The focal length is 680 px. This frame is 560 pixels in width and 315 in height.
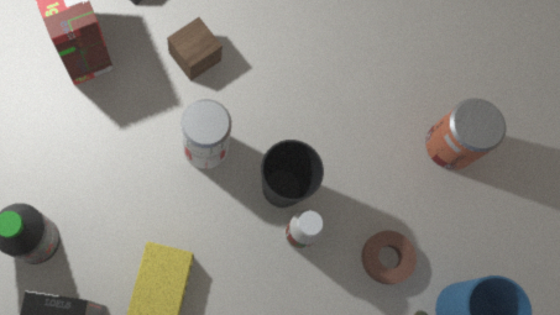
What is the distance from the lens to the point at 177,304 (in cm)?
88.7

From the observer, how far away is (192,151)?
893 millimetres

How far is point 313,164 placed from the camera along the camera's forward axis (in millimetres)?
902

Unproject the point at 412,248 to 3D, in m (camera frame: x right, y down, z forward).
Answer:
(0.178, 0.123, 0.959)

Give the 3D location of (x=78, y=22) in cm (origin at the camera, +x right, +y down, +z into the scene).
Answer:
(-25.4, -17.0, 82.9)

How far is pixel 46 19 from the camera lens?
826 mm

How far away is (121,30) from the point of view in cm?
101.2

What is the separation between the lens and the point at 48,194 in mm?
939

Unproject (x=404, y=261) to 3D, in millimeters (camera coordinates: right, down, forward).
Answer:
(167, 139, 954)

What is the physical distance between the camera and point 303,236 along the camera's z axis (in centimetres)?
88.0

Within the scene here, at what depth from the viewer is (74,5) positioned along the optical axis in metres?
0.83

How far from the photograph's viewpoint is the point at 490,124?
0.92 meters

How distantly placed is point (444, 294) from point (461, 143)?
0.665 feet
